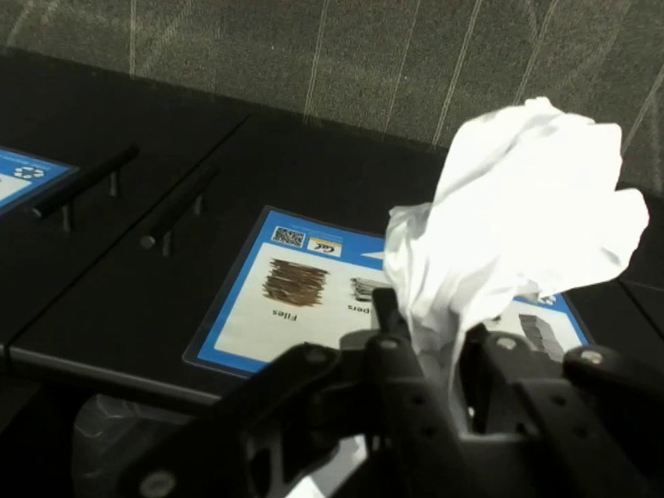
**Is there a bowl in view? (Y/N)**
N

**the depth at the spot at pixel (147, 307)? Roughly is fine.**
0.34 m

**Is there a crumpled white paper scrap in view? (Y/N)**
Y

